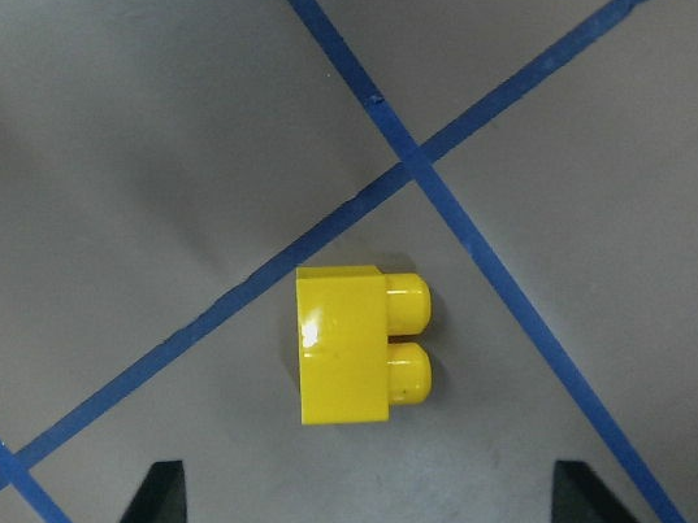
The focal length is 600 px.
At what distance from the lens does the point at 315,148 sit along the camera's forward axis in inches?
10.64

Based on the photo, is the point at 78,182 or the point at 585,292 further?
the point at 585,292

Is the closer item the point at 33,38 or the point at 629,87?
the point at 33,38

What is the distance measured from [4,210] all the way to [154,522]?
0.200 meters

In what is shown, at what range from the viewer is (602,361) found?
0.295 meters

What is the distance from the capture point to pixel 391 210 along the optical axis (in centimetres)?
27.7

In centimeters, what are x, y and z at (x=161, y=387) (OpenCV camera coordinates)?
(-8.8, 5.9, 28.1)

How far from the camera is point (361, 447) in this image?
0.293 meters

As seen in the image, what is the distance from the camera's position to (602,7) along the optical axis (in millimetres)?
271

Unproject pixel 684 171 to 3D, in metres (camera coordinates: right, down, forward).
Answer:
(0.155, -0.042, 0.284)

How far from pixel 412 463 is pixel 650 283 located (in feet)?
0.467

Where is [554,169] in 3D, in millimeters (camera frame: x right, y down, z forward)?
(94, -42, 279)

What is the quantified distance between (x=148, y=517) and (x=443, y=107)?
0.212m

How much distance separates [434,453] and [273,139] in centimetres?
16.9

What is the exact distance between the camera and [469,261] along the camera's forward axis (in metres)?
0.283

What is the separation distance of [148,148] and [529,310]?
191mm

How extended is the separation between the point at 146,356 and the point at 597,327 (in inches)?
8.40

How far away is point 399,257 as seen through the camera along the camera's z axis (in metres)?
0.281

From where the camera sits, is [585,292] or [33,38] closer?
[33,38]

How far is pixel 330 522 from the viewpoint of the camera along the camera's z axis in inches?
11.72

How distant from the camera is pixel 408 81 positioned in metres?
0.269
